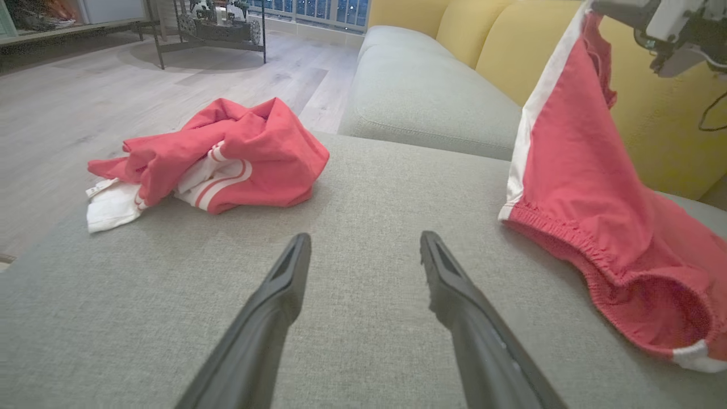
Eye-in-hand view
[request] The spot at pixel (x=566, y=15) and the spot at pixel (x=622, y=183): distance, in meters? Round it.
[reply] About 0.84 meters
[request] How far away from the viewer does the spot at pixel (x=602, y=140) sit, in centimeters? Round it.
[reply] About 26 centimeters
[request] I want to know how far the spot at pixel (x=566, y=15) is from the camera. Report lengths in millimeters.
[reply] About 794 millimeters
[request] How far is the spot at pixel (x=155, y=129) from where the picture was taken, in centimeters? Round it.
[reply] About 104 centimeters
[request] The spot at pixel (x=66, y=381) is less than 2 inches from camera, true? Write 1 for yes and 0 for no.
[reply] 0
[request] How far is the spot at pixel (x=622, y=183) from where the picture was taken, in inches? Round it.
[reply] About 10 inches
